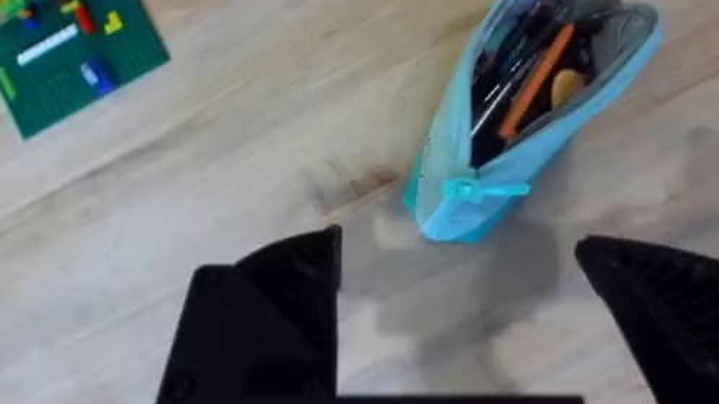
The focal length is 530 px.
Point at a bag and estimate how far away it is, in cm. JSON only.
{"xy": [459, 195], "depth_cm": 37.4}
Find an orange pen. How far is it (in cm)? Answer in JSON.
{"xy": [543, 69], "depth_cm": 43.2}
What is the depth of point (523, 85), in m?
0.437
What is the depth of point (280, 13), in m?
0.497
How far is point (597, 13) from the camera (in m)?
0.422
